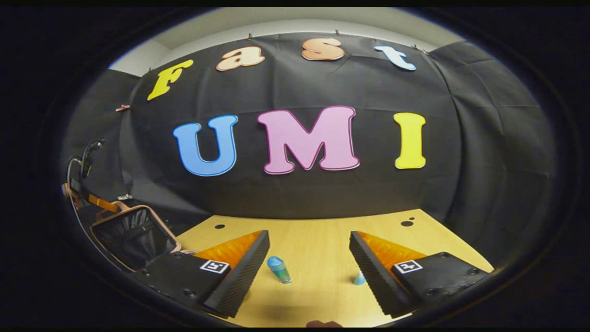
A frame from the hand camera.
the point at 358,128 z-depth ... 56.4 cm
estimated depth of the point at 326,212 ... 67.8 cm
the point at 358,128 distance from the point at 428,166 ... 41.9 cm
